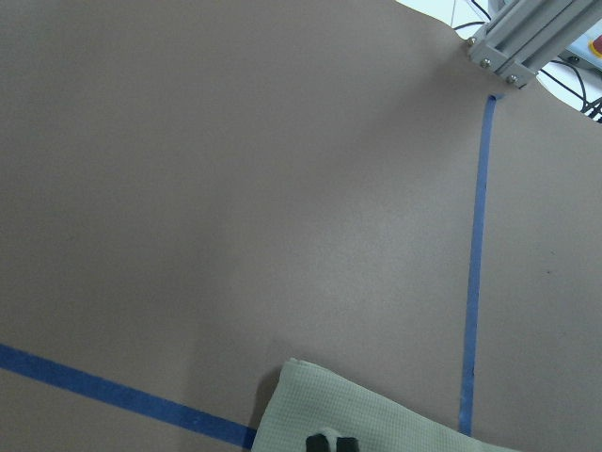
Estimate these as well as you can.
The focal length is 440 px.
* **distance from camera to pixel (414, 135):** 36.5 centimetres
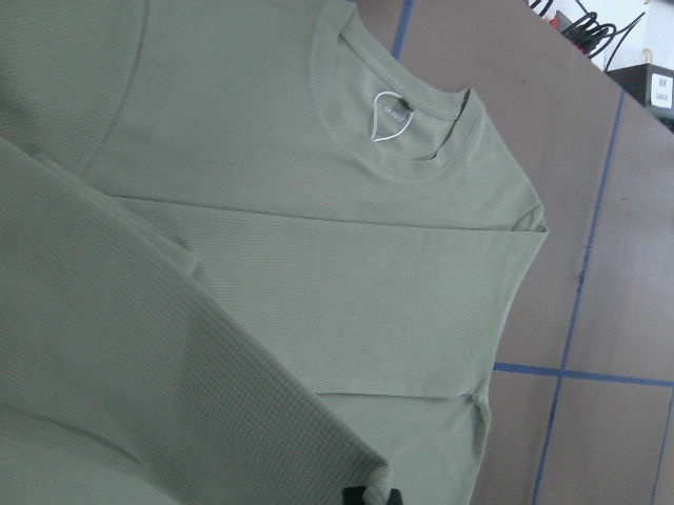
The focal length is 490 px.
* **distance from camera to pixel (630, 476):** 82.2 centimetres
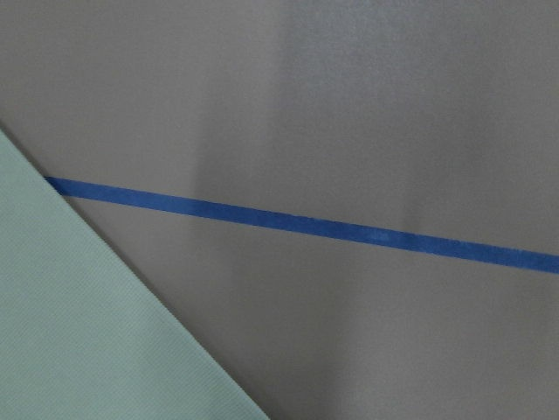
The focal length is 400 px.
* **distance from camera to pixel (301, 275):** 23.0 centimetres
